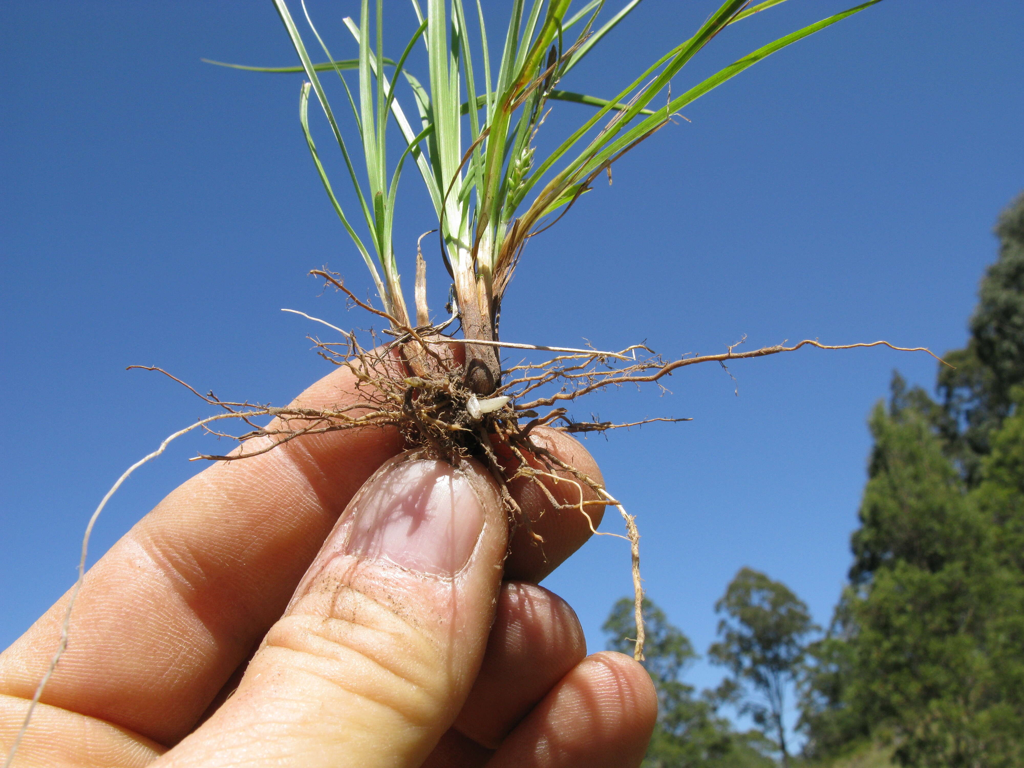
The green grass blade located at (330, 192) length? Report lengths in centimetres. It's 2.7 centimeters long.
